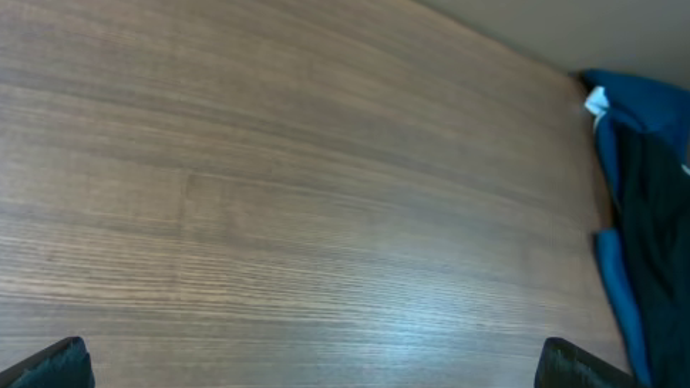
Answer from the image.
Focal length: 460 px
1. Order the spot at <30, 84> and the spot at <612, 166> by distance to the camera: which is closest?
A) the spot at <30, 84>
B) the spot at <612, 166>
A)
2. Order the spot at <251, 287> and the spot at <524, 195> by distance to the camera: which is closest?
A) the spot at <251, 287>
B) the spot at <524, 195>
A)
3. Order the spot at <450, 188> and the spot at <157, 154> by distance to the camera: which is closest?
A) the spot at <450, 188>
B) the spot at <157, 154>
B)
